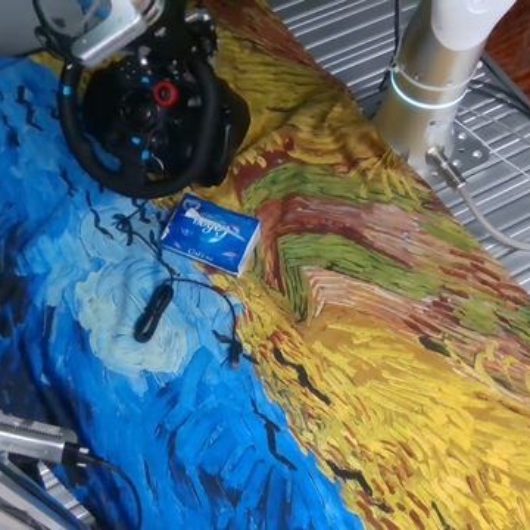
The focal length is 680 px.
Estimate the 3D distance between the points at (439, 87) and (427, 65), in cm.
4.6
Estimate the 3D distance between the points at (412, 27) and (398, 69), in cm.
8.3
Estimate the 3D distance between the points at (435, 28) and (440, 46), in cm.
3.1
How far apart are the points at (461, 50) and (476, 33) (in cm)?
3.5
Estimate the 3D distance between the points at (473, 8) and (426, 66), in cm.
12.6
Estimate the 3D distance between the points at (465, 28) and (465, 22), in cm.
1.2
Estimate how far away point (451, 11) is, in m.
0.90
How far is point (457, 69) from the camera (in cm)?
100.3
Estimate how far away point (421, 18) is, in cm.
96.2
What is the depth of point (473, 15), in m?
0.91
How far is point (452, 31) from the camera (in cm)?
93.3
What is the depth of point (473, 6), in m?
0.89
